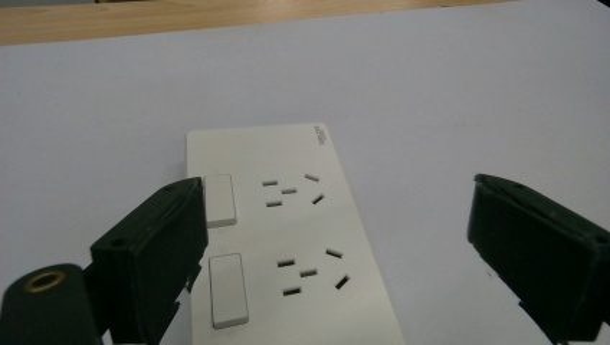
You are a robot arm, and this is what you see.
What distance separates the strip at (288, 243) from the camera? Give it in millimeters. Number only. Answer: 147
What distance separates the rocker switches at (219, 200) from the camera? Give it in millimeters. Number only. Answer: 153
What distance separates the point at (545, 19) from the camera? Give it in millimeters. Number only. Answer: 416
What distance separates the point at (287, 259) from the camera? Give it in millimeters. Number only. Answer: 142
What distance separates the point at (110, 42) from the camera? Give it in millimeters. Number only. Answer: 252
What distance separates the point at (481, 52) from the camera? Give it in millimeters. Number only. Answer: 334
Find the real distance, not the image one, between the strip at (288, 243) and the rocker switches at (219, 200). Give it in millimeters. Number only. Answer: 40
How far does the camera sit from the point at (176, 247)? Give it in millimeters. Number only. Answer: 75
